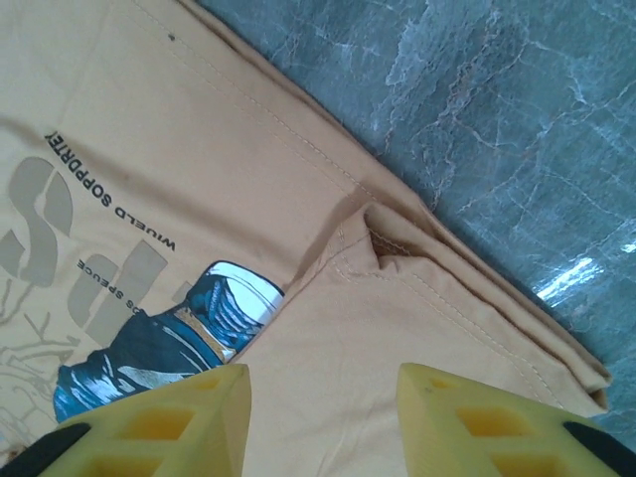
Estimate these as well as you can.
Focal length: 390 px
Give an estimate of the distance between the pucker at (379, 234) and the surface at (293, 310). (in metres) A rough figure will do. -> 0.06 m
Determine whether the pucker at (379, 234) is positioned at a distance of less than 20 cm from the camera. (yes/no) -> yes
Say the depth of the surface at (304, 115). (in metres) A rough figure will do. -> 0.14 m
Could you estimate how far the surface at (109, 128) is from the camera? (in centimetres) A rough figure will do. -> 18 cm
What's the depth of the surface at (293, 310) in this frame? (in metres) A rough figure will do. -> 0.18 m
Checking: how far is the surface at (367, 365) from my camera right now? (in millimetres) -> 180 mm
